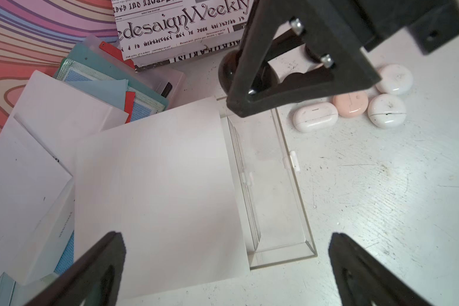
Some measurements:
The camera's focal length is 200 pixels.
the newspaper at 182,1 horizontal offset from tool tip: 9 centimetres to the left
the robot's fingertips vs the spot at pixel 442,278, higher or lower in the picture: higher
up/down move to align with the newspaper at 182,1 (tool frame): 12 centimetres up
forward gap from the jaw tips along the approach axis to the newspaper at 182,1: 34 centimetres
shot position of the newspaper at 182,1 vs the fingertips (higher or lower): higher
